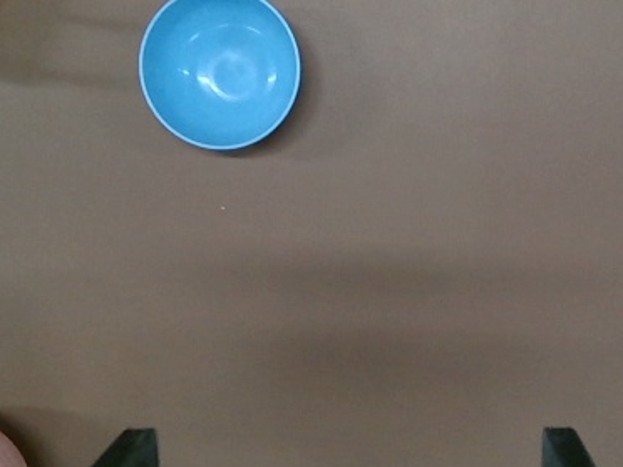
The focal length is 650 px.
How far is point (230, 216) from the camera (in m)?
0.602
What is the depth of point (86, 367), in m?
0.624
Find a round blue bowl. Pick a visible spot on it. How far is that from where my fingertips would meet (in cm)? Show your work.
Where the fingertips would meet: pixel (353, 441), depth ≈ 16.4 cm
Round blue bowl: pixel (220, 69), depth ≈ 57.4 cm
Forward = object depth − fingertip depth = 57.4 − 16.4 = 41.0 cm
Right of the fingertips ≈ -14.4 cm
Down from the fingertips ≈ -17.5 cm
Straight-line distance = √(forward² + right² + down²) = √(41.0² + (-14.4)² + (-17.5)²) = 46.8 cm
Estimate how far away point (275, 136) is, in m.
0.592
